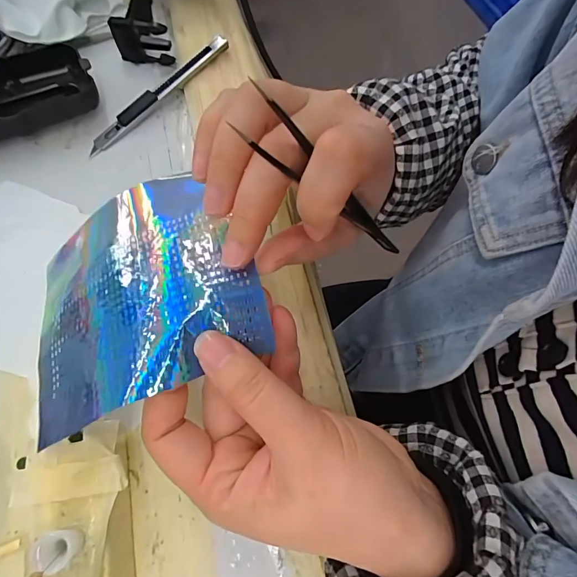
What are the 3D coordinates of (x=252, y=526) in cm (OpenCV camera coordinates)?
(-1.4, 9.2, 13.8)

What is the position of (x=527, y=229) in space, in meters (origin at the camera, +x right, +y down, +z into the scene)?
(0.119, -0.029, 0.189)

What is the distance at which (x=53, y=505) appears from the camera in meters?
0.15

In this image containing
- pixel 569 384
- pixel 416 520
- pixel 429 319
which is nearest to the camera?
pixel 416 520

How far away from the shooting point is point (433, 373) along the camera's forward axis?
236 millimetres

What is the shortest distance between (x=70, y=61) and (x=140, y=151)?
8.4 cm

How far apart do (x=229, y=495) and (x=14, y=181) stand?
24.7cm

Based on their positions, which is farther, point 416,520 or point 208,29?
point 208,29

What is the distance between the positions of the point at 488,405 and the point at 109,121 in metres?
0.31

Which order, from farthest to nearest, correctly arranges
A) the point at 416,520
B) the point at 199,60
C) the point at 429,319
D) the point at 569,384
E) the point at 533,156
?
the point at 199,60 → the point at 429,319 → the point at 533,156 → the point at 569,384 → the point at 416,520

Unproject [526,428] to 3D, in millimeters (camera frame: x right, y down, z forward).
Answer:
(119, 71, 186)

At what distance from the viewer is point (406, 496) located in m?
0.14

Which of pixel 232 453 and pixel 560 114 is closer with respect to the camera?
pixel 232 453

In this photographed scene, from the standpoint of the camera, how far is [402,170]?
0.743 ft

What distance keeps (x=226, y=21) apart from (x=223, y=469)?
0.34 m

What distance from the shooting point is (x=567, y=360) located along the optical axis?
166mm

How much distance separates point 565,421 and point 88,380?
0.21m

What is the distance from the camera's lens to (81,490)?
0.16 metres

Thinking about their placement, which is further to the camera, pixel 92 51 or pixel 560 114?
pixel 92 51

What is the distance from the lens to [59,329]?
0.577 ft

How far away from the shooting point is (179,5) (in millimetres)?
323

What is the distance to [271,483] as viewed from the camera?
0.452 feet

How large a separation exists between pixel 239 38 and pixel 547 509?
370 mm
